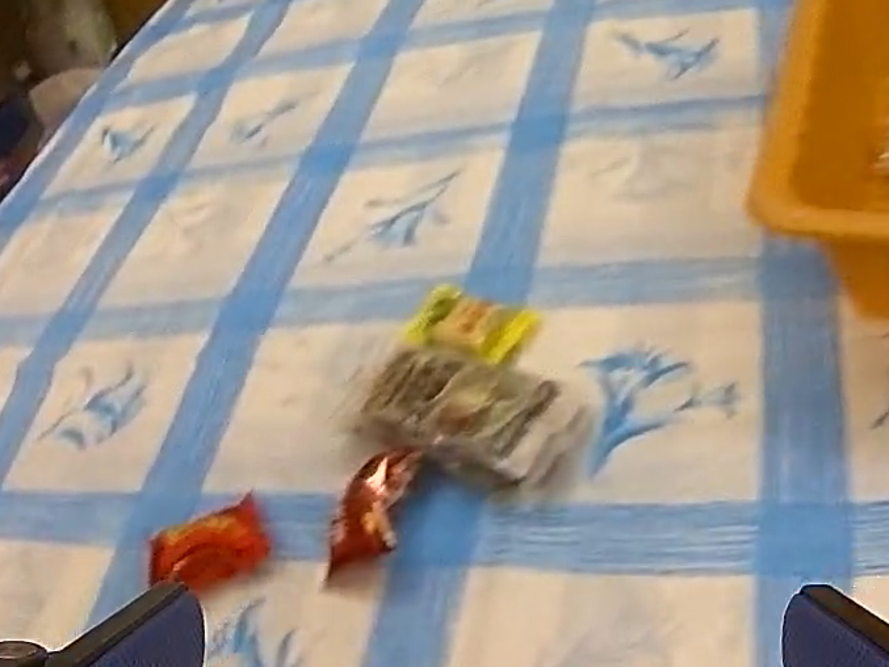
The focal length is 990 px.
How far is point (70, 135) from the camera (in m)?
0.64
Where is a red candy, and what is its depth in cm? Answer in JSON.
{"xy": [208, 538], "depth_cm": 32.9}
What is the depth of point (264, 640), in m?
0.32
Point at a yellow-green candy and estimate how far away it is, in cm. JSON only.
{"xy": [478, 318], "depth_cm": 37.4}
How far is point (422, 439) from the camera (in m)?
0.33
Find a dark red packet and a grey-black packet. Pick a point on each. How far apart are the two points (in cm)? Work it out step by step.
Dark red packet: pixel (374, 510), depth ≈ 31.9 cm
Grey-black packet: pixel (472, 407), depth ≈ 33.1 cm
Gap in the image plane ≈ 4.6 cm
Depth gap = 33.1 - 31.9 = 1.2 cm
Straight-line distance = √(gap in the image plane² + depth gap²) = √(4.6² + 1.2²) = 4.8 cm
